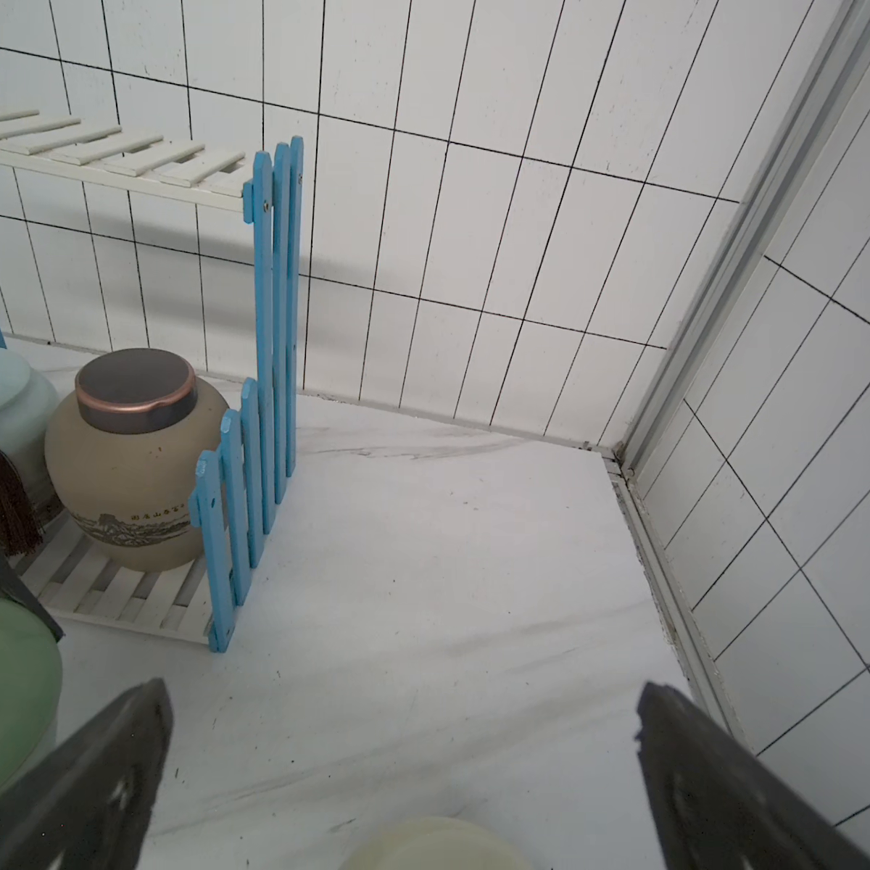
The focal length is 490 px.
### Robot, how far are your fingertips from the brown jar seen at (133, 427)? Use a full sentence.
From the fingertips, the distance to the brown jar seen at (133, 427) comes to 276 millimetres.

### Which way is the tassel seen at (8, 509) from the fingertips, left or right, and how far? Use a full sentence.
Measured left/right from the fingertips, the tassel seen at (8, 509) sits 272 millimetres to the left.

### By how much should the gripper move forward to bring its tips level with the tassel seen at (8, 509)? Use a full sentence.
Along the gripper's pointing direction, the tassel seen at (8, 509) lies ahead of the fingertips by 211 millimetres.

